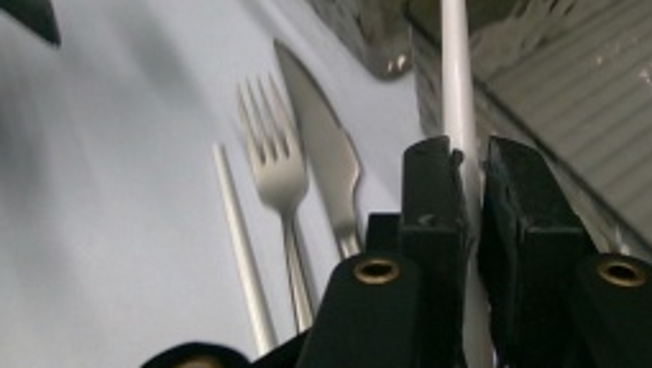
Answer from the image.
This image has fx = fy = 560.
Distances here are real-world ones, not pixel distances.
distance from point (609, 162) to point (630, 118):
2.7 centimetres
distance from point (497, 205) to point (180, 24):
29.1 centimetres
distance from point (415, 313) to point (630, 246):
11.3 centimetres
more distant: point (630, 246) or point (415, 313):
point (630, 246)
point (609, 162) distance to camera:
23.1 centimetres
